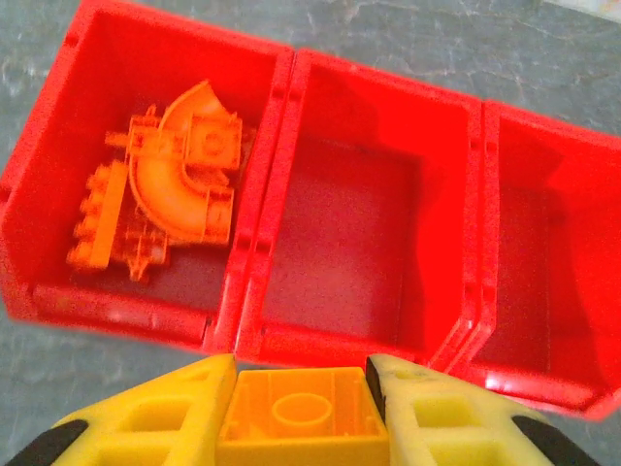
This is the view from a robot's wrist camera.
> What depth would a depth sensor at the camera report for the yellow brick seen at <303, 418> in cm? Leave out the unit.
7.8
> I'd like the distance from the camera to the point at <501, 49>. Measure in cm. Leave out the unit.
35.9
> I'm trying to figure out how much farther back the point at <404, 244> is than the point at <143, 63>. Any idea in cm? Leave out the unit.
4.9
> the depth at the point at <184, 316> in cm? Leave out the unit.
20.6
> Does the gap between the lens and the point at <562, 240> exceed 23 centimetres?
yes
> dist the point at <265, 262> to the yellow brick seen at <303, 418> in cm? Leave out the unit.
11.2
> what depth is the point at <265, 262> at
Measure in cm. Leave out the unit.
18.6
